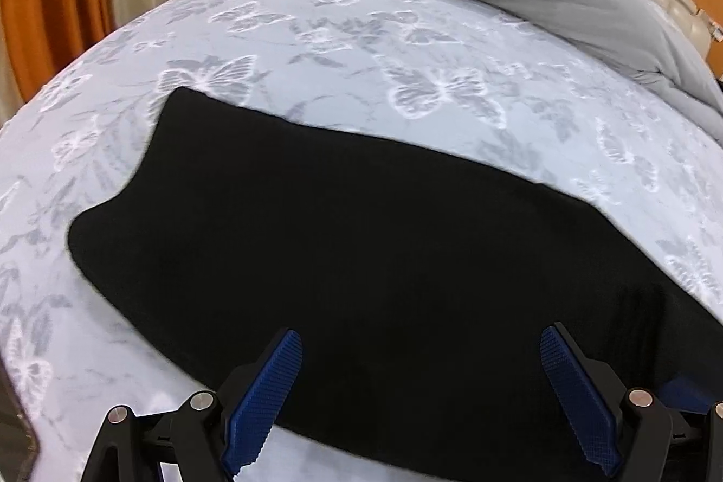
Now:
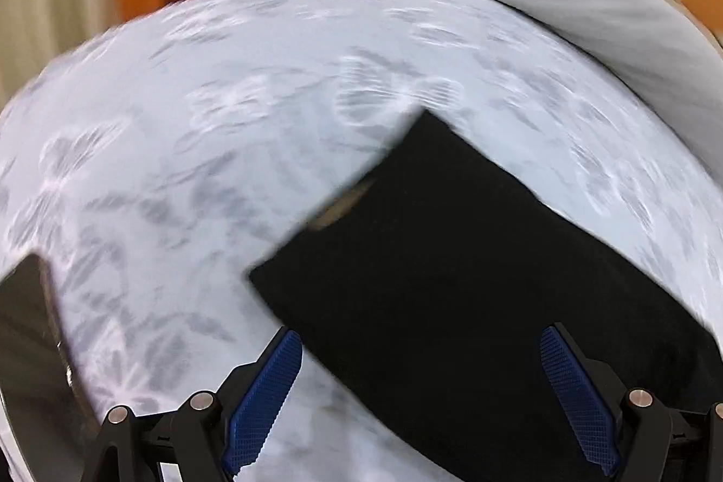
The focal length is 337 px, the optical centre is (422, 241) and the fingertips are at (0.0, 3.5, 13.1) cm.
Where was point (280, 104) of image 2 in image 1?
[105, 130]
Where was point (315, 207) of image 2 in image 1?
[115, 195]
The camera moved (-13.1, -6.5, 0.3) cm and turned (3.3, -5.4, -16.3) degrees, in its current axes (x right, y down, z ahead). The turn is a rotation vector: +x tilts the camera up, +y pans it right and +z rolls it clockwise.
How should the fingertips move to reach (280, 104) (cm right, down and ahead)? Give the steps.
Same point in image 1: (105, 130)
Lens distortion: too large to triangulate
Depth ≈ 22.8 cm
Right of the camera ≈ -11.0 cm
Down from the camera ≈ -10.5 cm
Offset = (right, down, depth) - fingertips = (-11.0, -10.5, 22.8) - (0.0, 3.5, 13.1) = (-11.0, -14.0, 9.7) cm
Is that point where the fingertips would close? no
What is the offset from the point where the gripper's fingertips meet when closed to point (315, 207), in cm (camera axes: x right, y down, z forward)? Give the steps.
Same point in image 1: (115, 195)
Lens distortion: too large to triangulate
Depth ≈ 19.6 cm
Right of the camera ≈ -6.5 cm
Down from the camera ≈ -2.0 cm
Offset = (right, down, depth) - fingertips = (-6.5, -2.0, 19.6) - (0.0, 3.5, 13.1) = (-6.5, -5.5, 6.5) cm
Is that point where the fingertips would close? no
